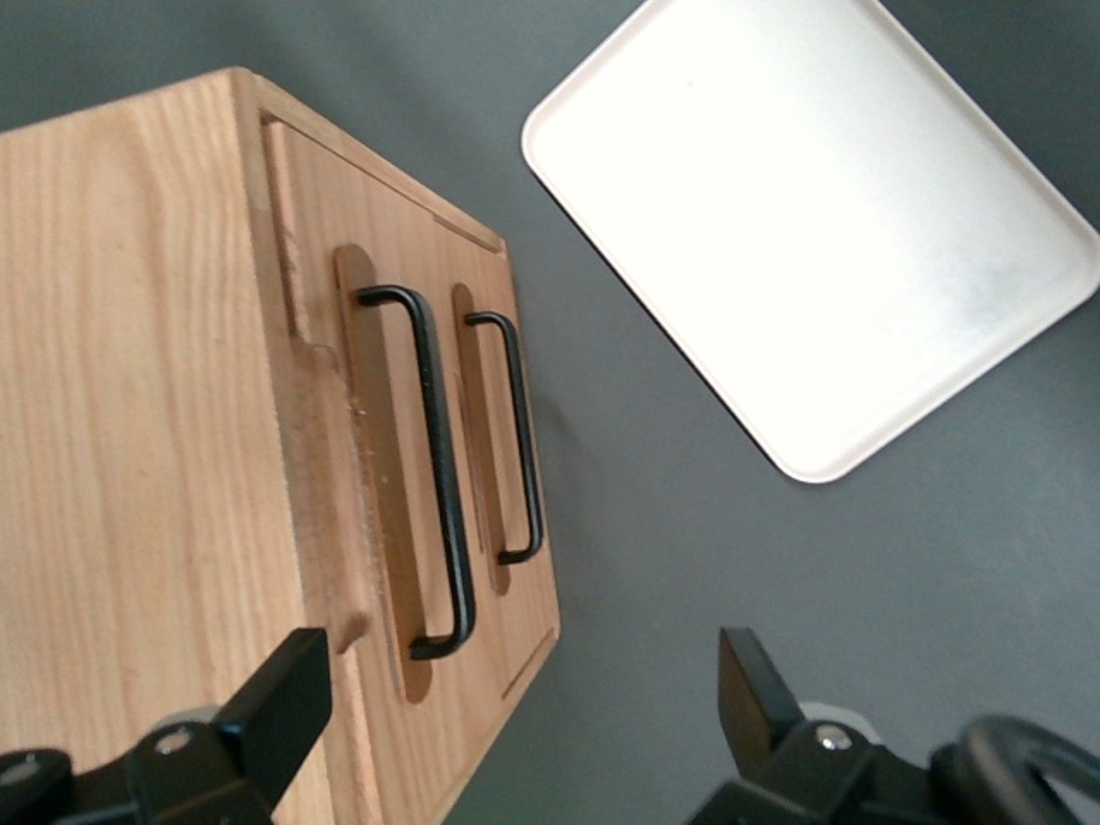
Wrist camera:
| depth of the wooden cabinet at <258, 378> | 9.8 in |
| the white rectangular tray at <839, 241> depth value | 19.7 in |
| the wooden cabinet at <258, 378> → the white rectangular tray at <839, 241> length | 16.9 in |
